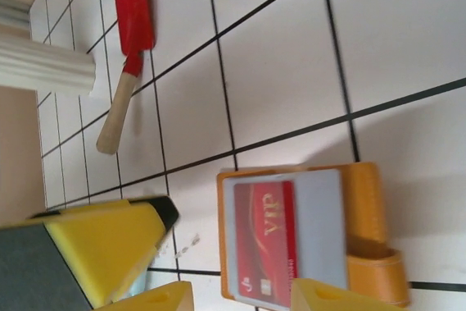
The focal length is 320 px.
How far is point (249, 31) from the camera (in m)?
0.249
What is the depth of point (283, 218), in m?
0.219
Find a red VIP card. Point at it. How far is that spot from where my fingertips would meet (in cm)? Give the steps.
Where the fingertips would meet: pixel (241, 296), depth ≈ 9.3 cm
Red VIP card: pixel (264, 205), depth ≈ 23.0 cm
Ahead = object depth − fingertip depth = 23.0 − 9.3 = 13.7 cm
Right of the fingertips ≈ 1.9 cm
Down from the fingertips ≈ -1.4 cm
Total distance = √(ahead² + right² + down²) = √(13.7² + 1.9² + (-1.4)²) = 13.9 cm
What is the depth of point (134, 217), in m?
0.129
